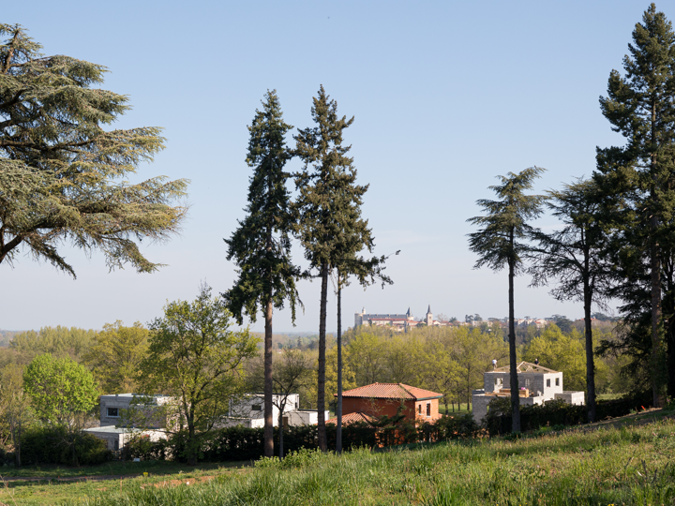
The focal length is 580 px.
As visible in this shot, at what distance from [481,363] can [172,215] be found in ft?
203

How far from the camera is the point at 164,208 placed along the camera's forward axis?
14838 mm

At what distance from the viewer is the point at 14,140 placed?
597 inches

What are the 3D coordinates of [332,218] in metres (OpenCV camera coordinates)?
(-0.31, -1.54, 26.21)

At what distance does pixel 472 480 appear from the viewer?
695 centimetres

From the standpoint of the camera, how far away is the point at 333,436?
31.2 metres

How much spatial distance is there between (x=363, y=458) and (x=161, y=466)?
880 inches

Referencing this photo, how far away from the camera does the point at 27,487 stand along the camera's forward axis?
62.8ft

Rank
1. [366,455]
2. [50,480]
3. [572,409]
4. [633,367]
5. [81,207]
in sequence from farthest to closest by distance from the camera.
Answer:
[572,409], [633,367], [50,480], [81,207], [366,455]

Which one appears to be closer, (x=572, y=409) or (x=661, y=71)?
(x=661, y=71)

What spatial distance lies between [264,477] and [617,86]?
24477mm

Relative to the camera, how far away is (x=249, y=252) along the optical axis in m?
26.4

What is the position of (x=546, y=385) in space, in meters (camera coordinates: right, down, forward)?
(21.32, 13.74, 62.08)

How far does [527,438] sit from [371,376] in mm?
55622

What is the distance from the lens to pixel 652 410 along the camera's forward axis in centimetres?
1938

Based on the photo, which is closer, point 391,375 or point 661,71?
point 661,71

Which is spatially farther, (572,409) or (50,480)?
(572,409)

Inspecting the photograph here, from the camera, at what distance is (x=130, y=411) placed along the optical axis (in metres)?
29.6

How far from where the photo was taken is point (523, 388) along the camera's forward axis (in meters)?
58.4

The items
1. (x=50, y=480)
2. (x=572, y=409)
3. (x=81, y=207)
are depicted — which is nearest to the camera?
(x=81, y=207)

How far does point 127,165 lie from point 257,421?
31514 millimetres

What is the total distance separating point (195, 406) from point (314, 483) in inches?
943

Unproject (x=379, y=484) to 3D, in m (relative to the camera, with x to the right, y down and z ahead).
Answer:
(0.51, 2.96, 7.46)
